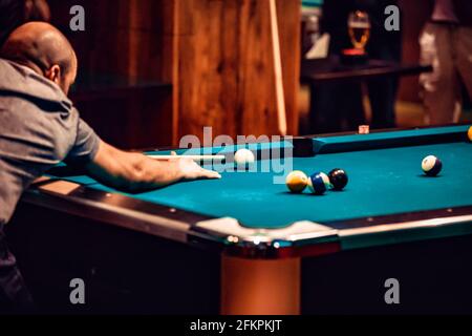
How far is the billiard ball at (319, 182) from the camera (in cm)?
400.1
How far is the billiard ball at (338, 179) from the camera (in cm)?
408.2
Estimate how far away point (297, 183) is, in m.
4.027
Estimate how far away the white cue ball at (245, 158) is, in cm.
456.9
